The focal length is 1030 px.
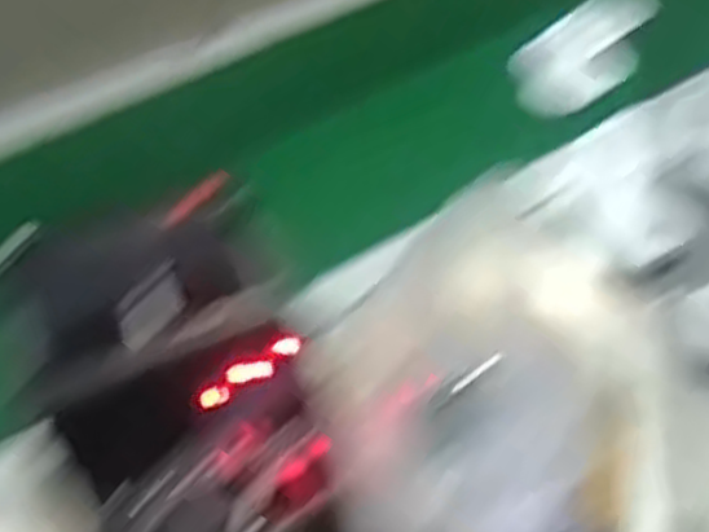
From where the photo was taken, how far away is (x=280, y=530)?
0.491 meters

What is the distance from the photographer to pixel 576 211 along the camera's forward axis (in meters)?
0.697

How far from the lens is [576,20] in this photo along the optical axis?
877 mm

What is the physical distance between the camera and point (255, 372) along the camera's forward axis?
0.489m

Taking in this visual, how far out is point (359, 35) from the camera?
0.942 m

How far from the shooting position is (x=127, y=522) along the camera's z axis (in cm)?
49.5

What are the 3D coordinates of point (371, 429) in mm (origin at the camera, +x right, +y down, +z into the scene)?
(10, 81, 522)

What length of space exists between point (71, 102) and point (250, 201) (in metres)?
0.403

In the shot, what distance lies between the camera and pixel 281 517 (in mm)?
491

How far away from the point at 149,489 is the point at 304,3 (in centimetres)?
59.4

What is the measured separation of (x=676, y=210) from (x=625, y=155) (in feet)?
0.183

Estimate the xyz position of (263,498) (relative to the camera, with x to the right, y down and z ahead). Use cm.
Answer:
(-3.9, 10.5, 48.9)

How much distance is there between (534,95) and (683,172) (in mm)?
185

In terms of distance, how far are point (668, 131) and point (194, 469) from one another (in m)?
0.422

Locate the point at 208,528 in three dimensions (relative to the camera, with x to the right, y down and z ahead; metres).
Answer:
(-0.062, 0.116, 0.484)

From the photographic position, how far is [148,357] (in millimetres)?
489

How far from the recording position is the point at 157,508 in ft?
1.600
